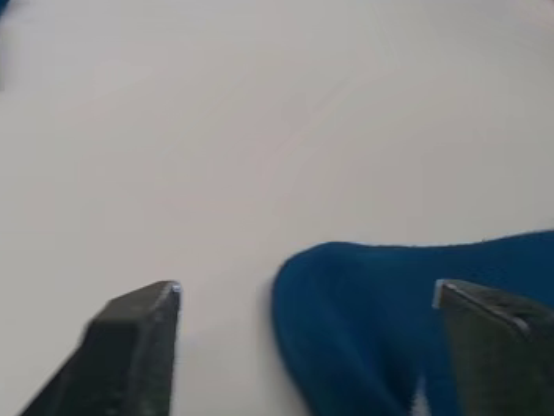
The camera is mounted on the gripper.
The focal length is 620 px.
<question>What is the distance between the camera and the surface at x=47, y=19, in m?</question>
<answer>~0.233 m</answer>
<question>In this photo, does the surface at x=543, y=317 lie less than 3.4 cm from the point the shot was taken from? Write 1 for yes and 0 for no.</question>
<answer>0</answer>
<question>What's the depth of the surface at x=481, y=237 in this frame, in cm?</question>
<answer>~19.1 cm</answer>
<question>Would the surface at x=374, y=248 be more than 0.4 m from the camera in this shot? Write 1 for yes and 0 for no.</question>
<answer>0</answer>
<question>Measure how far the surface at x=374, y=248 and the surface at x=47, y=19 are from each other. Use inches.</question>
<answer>~6.0 in</answer>
